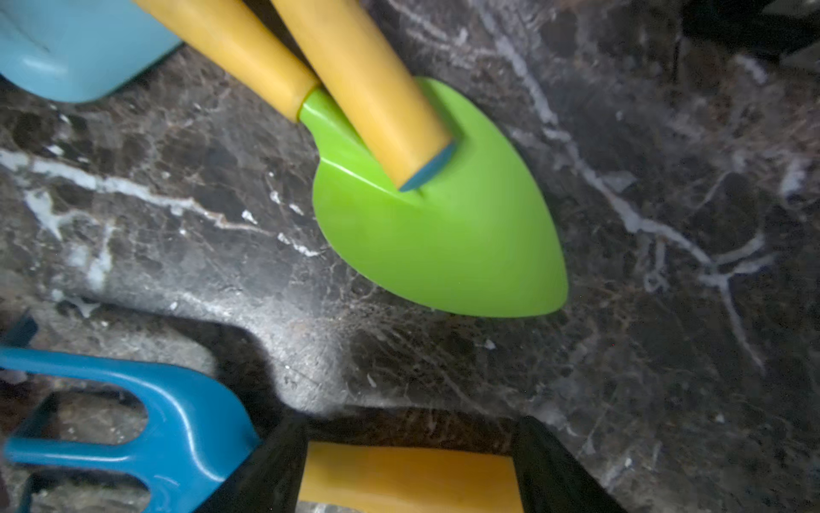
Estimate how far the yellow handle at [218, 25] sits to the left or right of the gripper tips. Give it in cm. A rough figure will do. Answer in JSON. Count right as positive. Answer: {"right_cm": -6}
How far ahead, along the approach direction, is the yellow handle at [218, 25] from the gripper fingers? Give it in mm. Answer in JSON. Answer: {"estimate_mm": 47}
